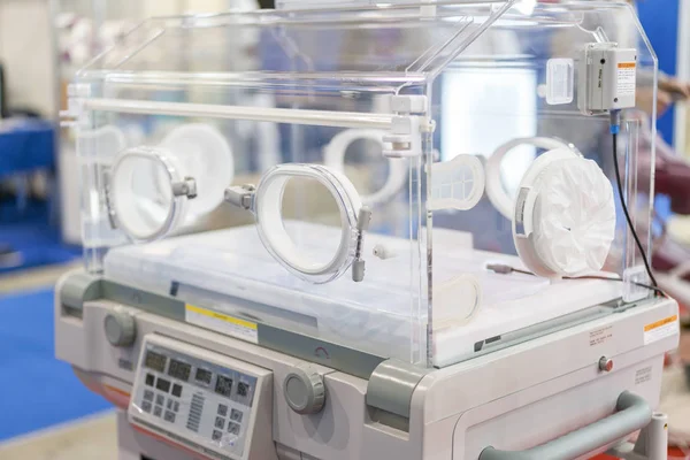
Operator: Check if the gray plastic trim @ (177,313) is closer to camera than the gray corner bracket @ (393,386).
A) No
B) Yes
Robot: A) No
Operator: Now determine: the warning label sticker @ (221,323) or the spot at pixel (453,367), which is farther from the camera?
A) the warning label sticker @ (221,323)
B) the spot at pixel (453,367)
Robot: A) the warning label sticker @ (221,323)
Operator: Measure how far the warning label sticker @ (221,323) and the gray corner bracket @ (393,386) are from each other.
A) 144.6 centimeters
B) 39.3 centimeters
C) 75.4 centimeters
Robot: B) 39.3 centimeters
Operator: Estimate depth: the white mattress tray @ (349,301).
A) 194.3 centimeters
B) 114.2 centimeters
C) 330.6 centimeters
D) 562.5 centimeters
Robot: A) 194.3 centimeters
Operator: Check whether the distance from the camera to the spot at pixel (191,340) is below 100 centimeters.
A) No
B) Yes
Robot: A) No
